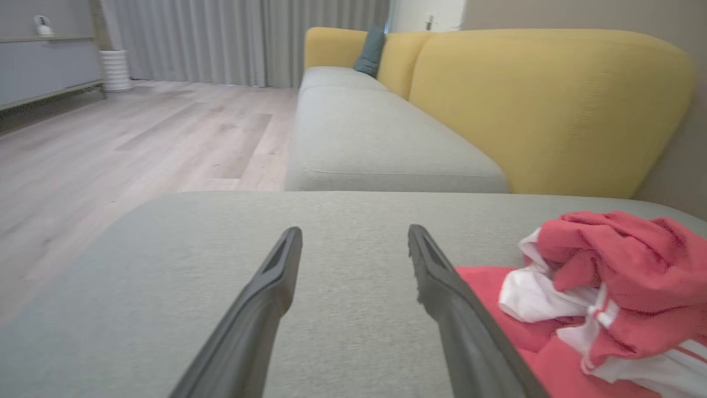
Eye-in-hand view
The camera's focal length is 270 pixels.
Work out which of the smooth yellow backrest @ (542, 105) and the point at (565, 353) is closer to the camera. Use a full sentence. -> Looking at the smooth yellow backrest @ (542, 105) and the point at (565, 353), what sits nearer the lens is the point at (565, 353).
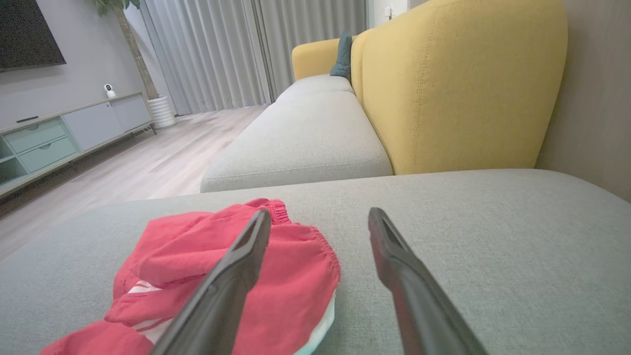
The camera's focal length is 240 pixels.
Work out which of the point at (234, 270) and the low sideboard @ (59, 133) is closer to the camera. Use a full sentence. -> Looking at the point at (234, 270) and the low sideboard @ (59, 133), what sits nearer the lens is the point at (234, 270).
